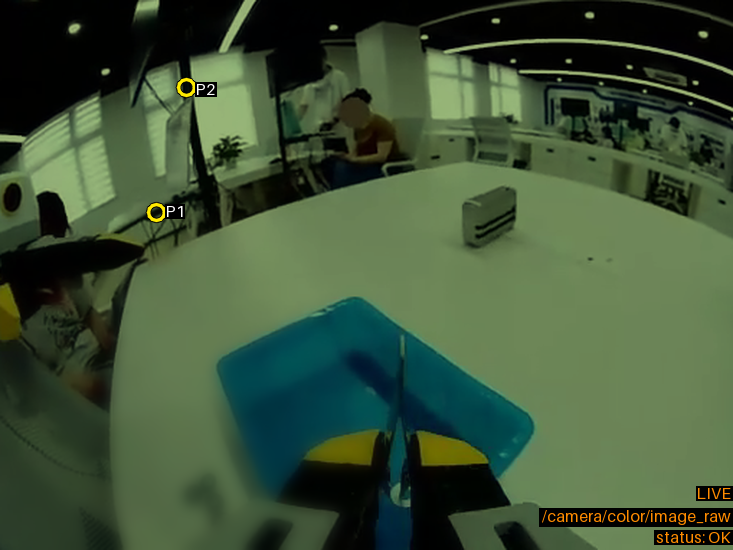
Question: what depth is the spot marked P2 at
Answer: 64.0 cm.

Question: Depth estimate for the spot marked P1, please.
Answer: 59.8 cm.

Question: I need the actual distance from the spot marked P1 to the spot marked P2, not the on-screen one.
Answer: 38.9 cm.

